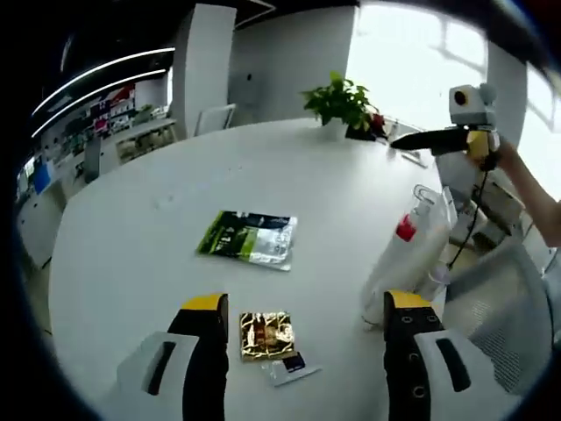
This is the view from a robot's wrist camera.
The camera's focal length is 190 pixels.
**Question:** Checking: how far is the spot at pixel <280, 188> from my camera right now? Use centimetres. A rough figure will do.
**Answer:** about 45 cm

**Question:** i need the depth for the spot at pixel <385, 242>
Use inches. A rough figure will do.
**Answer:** about 13 in

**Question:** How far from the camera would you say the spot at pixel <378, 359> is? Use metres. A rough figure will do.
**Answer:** about 0.16 m

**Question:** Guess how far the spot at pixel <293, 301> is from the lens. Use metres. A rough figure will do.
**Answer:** about 0.22 m

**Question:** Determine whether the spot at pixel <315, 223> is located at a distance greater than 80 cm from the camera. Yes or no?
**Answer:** no

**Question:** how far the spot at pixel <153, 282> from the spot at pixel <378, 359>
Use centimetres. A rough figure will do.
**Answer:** about 33 cm

